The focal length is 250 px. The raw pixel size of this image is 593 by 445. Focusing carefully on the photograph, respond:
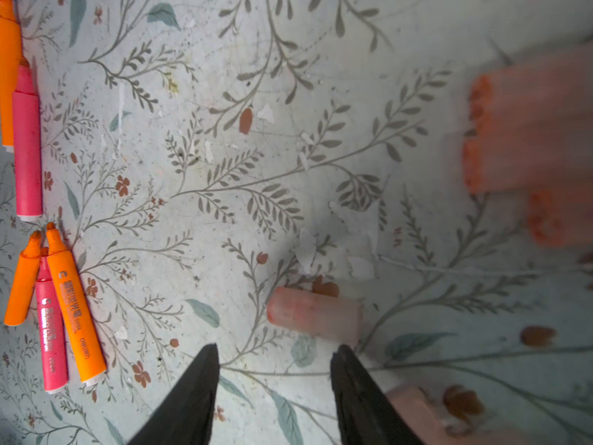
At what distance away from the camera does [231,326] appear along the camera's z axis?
0.130 meters

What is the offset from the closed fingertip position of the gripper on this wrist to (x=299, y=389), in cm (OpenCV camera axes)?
(1.0, 2.4, 2.3)

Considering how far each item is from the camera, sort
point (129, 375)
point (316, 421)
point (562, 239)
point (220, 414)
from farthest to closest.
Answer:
1. point (129, 375)
2. point (220, 414)
3. point (316, 421)
4. point (562, 239)

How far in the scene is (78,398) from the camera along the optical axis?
0.211 metres

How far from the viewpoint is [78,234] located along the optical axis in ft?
0.599

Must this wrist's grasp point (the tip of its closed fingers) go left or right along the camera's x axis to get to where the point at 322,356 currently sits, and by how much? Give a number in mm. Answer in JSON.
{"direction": "right", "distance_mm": 20}

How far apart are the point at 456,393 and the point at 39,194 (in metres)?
0.308

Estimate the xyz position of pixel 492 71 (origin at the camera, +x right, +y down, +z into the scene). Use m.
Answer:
(0.058, -0.042, 0.079)

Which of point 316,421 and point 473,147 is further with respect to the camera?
point 316,421

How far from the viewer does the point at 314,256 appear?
0.353ft

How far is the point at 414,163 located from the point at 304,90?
5.0cm

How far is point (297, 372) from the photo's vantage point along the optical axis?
0.117m

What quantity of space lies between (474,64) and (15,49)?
1.037 feet

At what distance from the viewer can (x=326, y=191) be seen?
102 millimetres

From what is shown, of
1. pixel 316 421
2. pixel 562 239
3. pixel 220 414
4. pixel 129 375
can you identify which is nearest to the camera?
pixel 562 239

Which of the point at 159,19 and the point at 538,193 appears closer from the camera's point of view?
the point at 538,193

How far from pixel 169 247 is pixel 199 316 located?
4.2cm

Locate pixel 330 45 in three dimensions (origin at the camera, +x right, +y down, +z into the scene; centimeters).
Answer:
(1.3, -6.3, 9.5)

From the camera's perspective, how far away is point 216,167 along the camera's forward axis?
0.402 feet

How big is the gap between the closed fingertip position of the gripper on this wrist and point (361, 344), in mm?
36

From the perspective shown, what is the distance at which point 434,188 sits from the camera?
8.8 cm

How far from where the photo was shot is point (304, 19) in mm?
98

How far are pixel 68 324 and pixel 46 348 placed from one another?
0.059 meters

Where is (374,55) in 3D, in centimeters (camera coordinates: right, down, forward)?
(2.7, -5.6, 9.0)

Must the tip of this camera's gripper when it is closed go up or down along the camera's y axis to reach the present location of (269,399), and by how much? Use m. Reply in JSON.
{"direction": "down", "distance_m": 0.034}

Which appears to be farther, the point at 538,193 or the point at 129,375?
the point at 129,375

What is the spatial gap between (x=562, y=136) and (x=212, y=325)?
0.497ft
